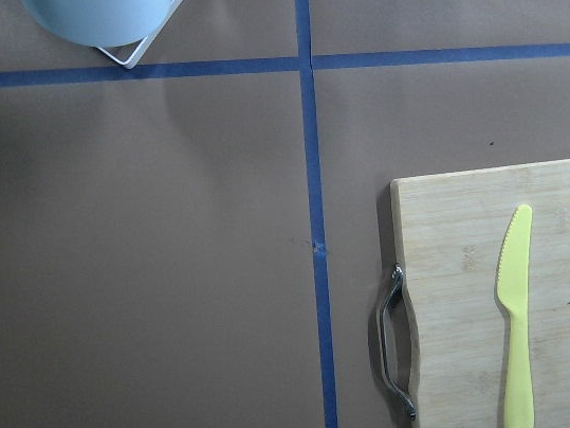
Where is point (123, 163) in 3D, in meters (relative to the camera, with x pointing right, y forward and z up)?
(-0.112, 0.346, 0.035)

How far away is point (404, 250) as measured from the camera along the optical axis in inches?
13.82

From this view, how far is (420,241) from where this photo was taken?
0.352 meters

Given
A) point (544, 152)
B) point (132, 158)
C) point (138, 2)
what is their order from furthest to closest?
point (544, 152), point (132, 158), point (138, 2)

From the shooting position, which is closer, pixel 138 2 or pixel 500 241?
pixel 138 2

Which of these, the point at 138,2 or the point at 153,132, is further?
the point at 153,132

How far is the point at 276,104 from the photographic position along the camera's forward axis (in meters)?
0.352

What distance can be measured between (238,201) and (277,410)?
157 millimetres

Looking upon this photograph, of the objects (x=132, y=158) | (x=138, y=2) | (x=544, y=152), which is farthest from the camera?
(x=544, y=152)

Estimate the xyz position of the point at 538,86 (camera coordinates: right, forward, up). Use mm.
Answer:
(191, 365, 96)

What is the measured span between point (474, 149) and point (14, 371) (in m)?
0.366

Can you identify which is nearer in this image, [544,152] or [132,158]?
[132,158]

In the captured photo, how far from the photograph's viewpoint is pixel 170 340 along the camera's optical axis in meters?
0.355

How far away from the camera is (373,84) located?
35.6 cm

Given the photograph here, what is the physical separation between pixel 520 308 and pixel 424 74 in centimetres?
18.6

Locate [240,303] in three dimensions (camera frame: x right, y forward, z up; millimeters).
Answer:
(-32, 357, -65)

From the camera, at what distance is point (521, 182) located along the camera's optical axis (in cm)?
35.5

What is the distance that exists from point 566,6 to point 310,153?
0.224 meters

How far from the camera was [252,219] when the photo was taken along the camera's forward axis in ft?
1.164

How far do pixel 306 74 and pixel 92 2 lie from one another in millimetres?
162

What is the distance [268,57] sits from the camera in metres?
0.350

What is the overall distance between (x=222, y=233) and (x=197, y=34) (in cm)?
14.0

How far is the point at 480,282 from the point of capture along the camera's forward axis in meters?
0.356
